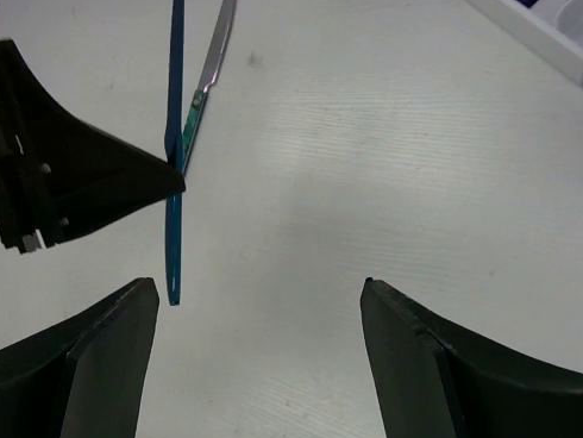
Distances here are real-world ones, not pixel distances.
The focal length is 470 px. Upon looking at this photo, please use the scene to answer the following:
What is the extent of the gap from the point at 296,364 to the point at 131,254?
21.4cm

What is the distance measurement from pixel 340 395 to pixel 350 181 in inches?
6.62

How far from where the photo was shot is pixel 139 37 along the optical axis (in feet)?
1.657

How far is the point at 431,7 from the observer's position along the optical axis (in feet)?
1.189

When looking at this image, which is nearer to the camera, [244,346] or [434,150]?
[434,150]

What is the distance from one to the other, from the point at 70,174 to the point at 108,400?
0.541 feet

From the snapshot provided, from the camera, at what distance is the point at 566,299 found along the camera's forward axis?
0.306 metres

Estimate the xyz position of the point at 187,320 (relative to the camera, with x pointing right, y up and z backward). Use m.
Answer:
(-0.100, -0.097, -0.441)

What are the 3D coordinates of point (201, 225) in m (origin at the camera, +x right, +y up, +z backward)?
(-0.086, -0.006, -0.443)

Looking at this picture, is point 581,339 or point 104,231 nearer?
point 581,339

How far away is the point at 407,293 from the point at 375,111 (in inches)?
5.62

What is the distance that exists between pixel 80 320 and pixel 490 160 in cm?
30.4

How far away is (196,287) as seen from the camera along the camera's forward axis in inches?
17.28

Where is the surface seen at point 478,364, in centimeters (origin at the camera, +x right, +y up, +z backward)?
(3.1, -2.4, -7.9)

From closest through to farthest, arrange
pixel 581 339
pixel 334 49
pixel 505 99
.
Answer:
pixel 581 339
pixel 505 99
pixel 334 49

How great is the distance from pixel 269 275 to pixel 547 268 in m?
0.207

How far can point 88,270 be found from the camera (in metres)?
0.510

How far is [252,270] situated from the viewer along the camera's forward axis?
41.3 centimetres

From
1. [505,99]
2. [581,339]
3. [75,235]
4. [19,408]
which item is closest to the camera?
[19,408]

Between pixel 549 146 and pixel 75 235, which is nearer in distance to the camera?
pixel 75 235

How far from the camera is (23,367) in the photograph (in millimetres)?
74

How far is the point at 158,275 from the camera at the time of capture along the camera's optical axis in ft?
1.519

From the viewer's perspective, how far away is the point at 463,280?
0.335 meters
